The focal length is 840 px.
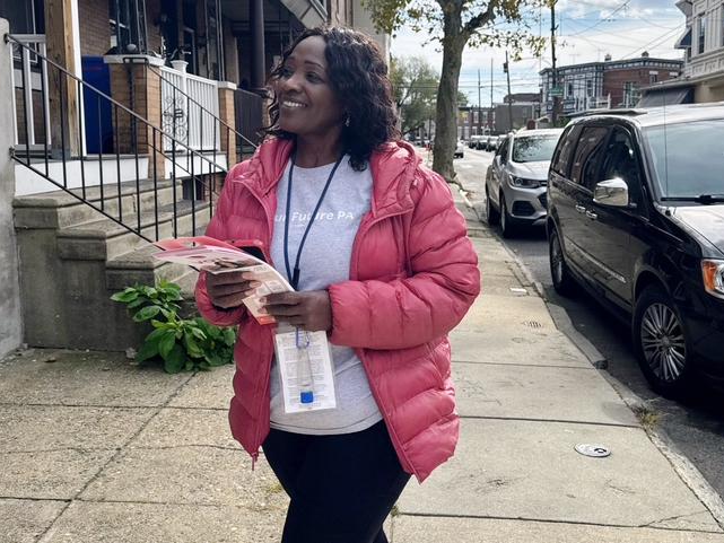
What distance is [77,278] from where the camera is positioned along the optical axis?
19.1ft

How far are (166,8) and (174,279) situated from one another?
991cm

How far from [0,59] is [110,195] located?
158cm

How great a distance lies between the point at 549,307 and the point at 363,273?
6121mm

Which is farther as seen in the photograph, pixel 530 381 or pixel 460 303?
pixel 530 381

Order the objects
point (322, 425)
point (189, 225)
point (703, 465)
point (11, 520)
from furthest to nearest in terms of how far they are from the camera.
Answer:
point (189, 225) → point (703, 465) → point (11, 520) → point (322, 425)

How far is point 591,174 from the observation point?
7182 millimetres

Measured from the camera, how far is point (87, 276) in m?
5.81

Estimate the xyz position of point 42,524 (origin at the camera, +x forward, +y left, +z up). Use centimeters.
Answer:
(335, 128, -101)

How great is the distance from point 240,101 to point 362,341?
1159cm

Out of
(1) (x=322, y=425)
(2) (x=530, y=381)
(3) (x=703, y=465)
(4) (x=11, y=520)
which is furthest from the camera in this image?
(2) (x=530, y=381)

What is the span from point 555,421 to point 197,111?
804 cm

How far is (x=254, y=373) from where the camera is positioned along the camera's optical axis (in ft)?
7.12

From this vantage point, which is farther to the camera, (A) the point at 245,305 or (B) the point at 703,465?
(B) the point at 703,465

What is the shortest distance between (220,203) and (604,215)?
4.72 meters

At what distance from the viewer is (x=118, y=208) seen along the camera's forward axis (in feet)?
22.5

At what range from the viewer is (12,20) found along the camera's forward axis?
9.78 metres

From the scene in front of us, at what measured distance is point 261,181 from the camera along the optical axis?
2.21 metres

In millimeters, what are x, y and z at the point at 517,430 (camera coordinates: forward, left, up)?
(4477, -837, -855)

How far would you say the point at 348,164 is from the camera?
7.21 feet

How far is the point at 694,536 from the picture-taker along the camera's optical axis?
3.33 meters

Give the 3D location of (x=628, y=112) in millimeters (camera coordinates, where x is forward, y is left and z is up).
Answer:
(7051, -2256, 1348)

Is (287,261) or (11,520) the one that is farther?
(11,520)
